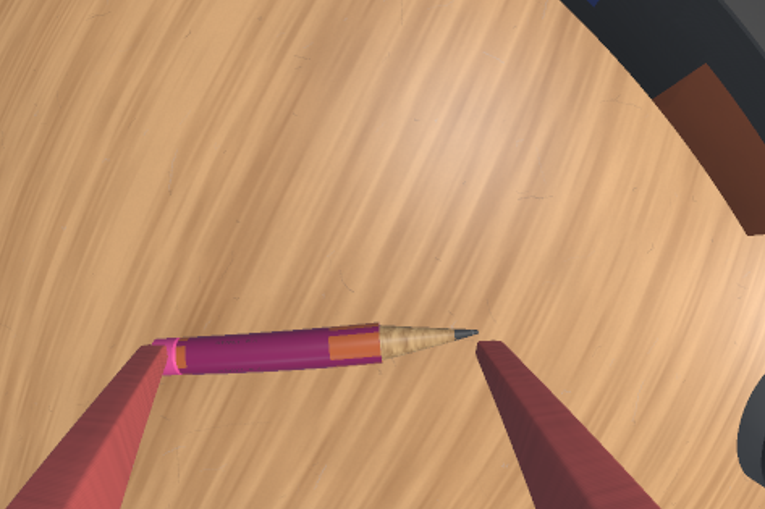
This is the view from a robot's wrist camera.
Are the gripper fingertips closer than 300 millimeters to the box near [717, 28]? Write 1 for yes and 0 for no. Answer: 1
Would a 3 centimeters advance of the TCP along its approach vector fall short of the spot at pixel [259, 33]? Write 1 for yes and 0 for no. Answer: 1
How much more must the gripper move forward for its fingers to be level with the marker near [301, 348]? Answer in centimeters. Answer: 0.5 centimeters
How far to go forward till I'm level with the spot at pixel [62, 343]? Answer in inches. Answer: 1.1 inches
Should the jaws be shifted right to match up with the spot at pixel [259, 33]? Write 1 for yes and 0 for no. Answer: 0
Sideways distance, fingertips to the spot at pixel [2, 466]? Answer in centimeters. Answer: left: 12.9 centimeters
